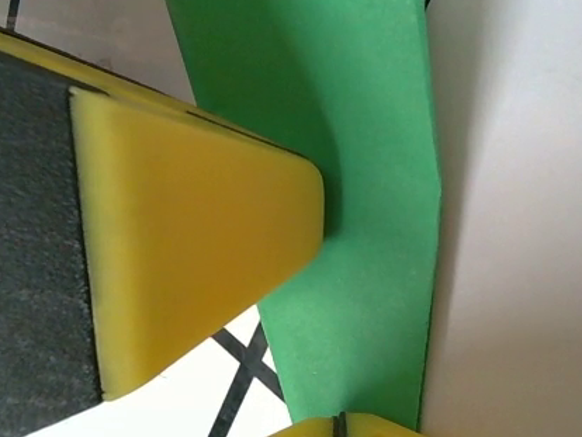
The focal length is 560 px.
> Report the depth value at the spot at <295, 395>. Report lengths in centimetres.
9.9 centimetres
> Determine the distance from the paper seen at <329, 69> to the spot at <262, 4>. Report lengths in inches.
0.7 inches
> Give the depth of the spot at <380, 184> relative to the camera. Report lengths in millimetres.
84 millimetres
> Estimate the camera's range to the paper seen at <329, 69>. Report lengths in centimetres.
8.6 centimetres
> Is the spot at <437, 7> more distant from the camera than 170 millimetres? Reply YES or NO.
NO
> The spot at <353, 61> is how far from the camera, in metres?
0.084 metres
